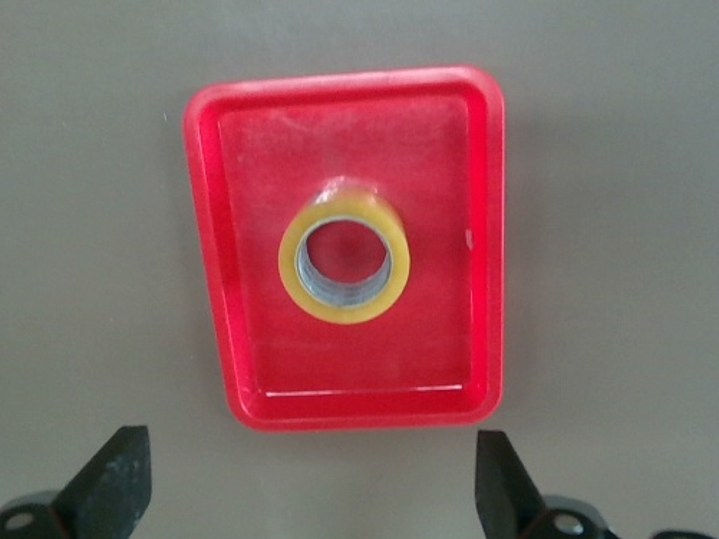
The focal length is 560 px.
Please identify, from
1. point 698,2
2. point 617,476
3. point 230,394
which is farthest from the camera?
point 617,476

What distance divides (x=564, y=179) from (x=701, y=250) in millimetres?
145

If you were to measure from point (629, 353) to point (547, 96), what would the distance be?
10.33 inches

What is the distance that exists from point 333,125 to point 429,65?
9.6cm

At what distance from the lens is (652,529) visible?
61.3 centimetres

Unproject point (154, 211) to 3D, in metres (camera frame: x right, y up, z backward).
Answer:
(-0.192, 0.055, -0.514)

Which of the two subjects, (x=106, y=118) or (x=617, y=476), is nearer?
(x=106, y=118)

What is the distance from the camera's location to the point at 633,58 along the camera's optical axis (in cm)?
45.2

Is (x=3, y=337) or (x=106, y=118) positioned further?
(x=3, y=337)

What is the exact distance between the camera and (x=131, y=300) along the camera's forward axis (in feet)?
1.791

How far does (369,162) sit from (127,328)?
0.295m

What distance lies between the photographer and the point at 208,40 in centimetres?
46.0

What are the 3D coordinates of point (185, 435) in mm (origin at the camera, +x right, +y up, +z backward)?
(-185, -176, -596)

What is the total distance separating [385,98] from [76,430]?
0.476 meters

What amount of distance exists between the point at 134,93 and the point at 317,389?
0.330 meters

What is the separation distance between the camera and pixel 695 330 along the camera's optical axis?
533mm

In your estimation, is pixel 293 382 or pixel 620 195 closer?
pixel 620 195

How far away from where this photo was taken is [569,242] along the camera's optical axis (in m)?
0.508

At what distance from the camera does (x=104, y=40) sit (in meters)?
0.463

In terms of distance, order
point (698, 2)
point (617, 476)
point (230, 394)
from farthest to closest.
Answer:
point (617, 476)
point (230, 394)
point (698, 2)

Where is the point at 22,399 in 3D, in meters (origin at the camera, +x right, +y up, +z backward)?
(-0.358, -0.138, -0.590)

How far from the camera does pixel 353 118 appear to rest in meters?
0.477

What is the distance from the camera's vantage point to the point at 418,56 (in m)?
0.458
